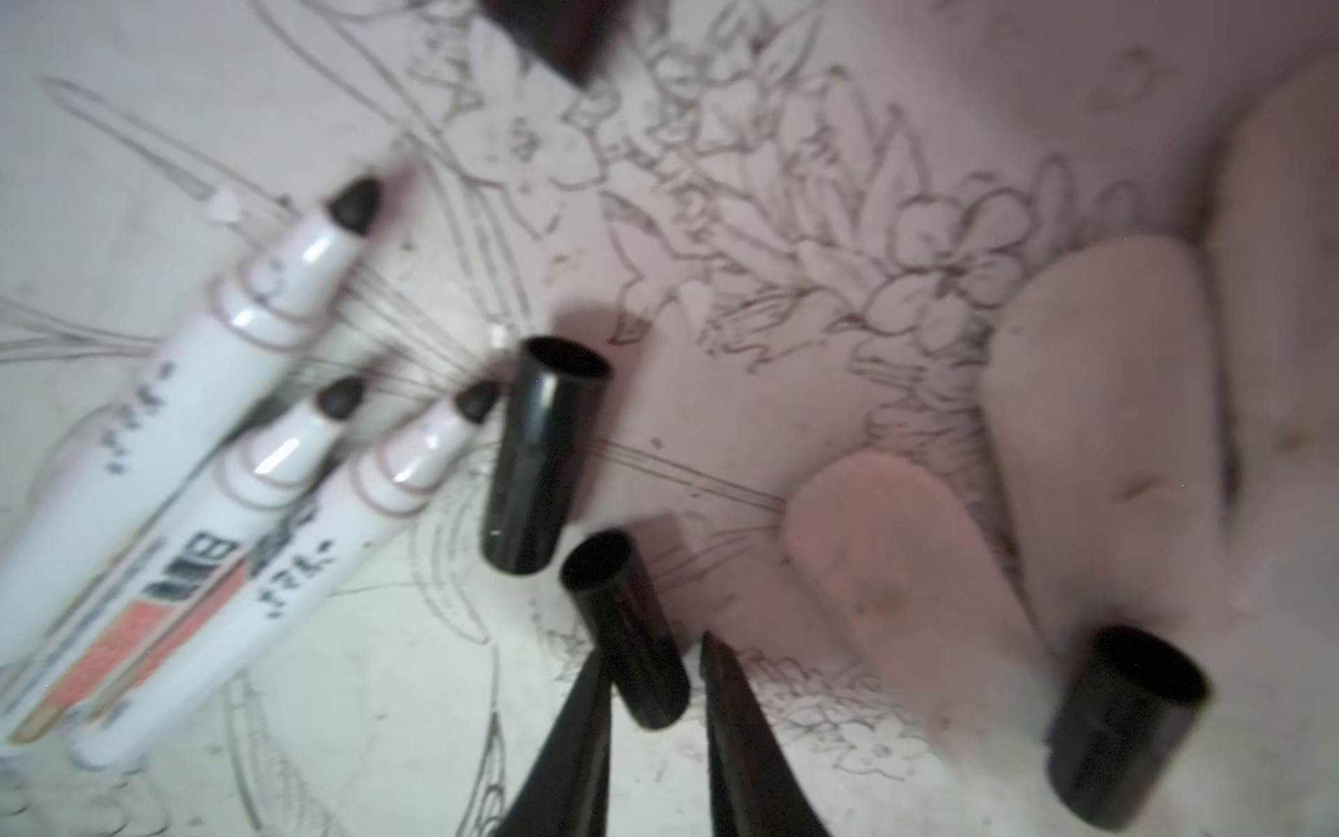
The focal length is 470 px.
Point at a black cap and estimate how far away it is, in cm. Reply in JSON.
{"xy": [623, 623], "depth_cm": 7.9}
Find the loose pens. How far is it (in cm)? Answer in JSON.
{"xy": [217, 471], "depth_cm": 7.2}
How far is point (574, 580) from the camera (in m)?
0.080
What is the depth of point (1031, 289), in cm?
6.5
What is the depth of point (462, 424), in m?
0.068
